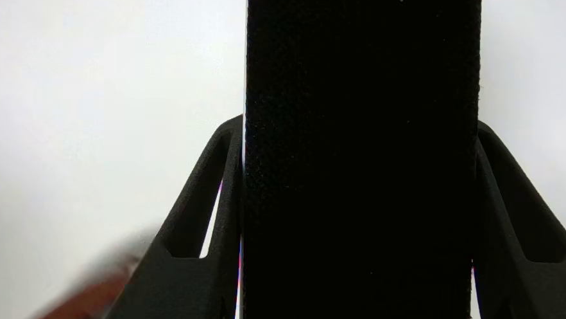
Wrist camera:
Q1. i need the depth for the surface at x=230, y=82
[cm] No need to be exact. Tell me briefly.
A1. Maybe 28cm.

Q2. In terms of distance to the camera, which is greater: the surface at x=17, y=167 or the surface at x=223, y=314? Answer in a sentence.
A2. The surface at x=17, y=167 sits farther back.

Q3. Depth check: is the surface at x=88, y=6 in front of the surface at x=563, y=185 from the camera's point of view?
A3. No.

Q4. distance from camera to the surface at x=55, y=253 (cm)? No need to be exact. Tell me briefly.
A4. Maybe 26cm.

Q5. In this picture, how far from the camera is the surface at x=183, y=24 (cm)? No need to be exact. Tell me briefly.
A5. Roughly 29cm from the viewpoint.

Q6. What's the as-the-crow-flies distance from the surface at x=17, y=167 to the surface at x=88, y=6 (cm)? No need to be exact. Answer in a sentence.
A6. It's about 12cm.

